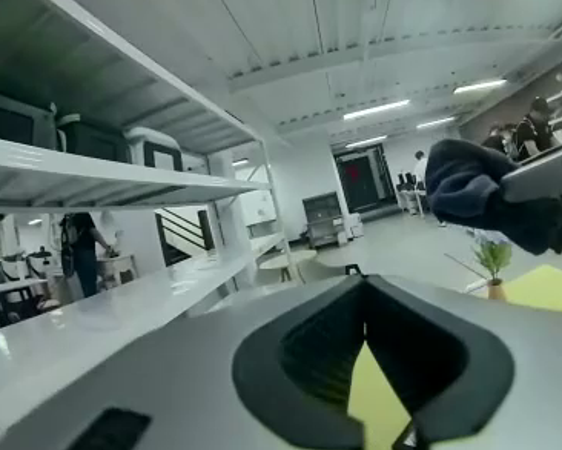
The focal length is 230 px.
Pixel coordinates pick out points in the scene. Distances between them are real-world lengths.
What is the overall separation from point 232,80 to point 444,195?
2984mm

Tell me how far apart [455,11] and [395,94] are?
85.99 inches

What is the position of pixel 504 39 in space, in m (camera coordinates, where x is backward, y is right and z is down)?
(-1.451, 2.863, -2.388)

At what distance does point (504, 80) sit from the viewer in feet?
7.975

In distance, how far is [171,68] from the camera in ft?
5.600

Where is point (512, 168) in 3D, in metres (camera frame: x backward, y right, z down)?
(-0.130, 0.194, -0.038)

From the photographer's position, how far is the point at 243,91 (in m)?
2.566

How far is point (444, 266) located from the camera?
7.838 feet

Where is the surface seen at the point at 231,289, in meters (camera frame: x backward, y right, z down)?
(-2.235, -0.460, 0.588)

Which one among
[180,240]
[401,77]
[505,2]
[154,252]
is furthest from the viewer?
[180,240]

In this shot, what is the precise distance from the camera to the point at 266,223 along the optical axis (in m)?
5.495

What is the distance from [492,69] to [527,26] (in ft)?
4.443

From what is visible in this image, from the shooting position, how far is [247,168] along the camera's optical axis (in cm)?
552.7

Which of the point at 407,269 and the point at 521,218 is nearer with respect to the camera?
the point at 521,218

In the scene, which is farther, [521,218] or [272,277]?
[272,277]

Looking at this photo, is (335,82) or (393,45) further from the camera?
(335,82)

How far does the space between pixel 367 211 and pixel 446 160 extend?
5469mm

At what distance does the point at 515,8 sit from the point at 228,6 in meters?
3.329

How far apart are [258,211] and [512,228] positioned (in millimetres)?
5651

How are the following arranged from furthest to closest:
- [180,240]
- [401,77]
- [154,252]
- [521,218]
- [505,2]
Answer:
[180,240], [154,252], [401,77], [505,2], [521,218]

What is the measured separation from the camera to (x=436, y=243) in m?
3.166

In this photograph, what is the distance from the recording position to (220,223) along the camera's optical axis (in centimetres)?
219.3

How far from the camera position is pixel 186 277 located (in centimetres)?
112.6
